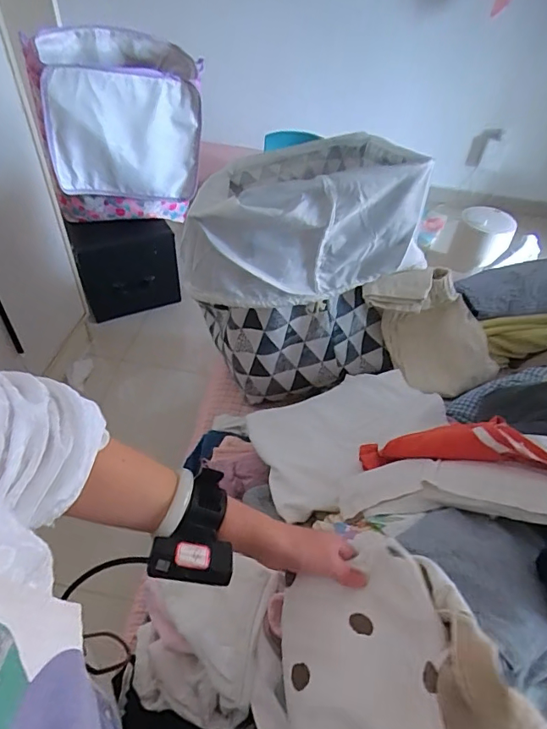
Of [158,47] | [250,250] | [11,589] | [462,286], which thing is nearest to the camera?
[11,589]

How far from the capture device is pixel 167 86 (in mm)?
1518

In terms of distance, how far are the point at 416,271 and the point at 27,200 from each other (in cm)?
119.9

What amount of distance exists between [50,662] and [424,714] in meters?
0.32

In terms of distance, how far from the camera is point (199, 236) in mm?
791

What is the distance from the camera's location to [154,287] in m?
1.87

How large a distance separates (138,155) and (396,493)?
4.694 ft

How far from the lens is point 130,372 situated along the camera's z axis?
1.91 metres

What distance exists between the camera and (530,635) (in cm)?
45.8

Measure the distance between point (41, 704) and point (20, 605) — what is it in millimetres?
52

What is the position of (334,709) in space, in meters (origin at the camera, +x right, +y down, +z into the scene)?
(0.053, 0.301, 0.421)

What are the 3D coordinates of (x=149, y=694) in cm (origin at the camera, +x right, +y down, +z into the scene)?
(-15.1, 40.2, 58.9)

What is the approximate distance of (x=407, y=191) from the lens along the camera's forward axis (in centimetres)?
78.5

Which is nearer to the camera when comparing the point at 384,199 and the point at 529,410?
the point at 529,410

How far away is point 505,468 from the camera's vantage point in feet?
1.90

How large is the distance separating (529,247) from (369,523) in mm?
1737

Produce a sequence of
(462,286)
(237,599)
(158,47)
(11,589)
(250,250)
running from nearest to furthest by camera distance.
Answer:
(11,589), (237,599), (250,250), (462,286), (158,47)

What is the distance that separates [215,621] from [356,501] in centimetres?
22.2

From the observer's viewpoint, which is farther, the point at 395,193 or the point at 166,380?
the point at 166,380

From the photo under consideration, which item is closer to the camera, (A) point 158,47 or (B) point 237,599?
(B) point 237,599

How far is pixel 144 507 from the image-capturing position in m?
0.43

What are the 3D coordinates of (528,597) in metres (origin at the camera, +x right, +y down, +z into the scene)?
(0.257, 0.235, 0.488)

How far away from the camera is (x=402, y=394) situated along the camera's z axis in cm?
80.3
